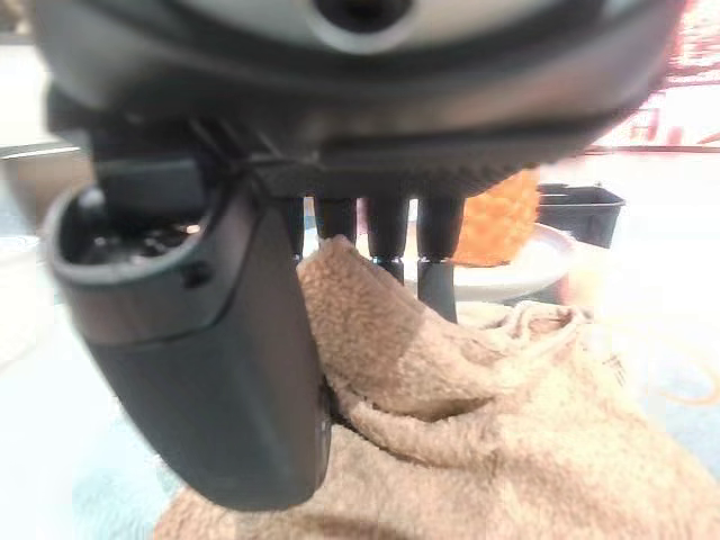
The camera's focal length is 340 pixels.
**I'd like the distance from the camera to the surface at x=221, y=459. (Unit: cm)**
6.2

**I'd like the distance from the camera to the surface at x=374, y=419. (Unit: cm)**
9.3

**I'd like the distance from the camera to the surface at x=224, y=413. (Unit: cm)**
5.8

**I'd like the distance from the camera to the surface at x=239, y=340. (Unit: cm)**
5.4

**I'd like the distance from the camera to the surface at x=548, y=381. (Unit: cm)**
11.5

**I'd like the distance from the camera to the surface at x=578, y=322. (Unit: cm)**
14.8

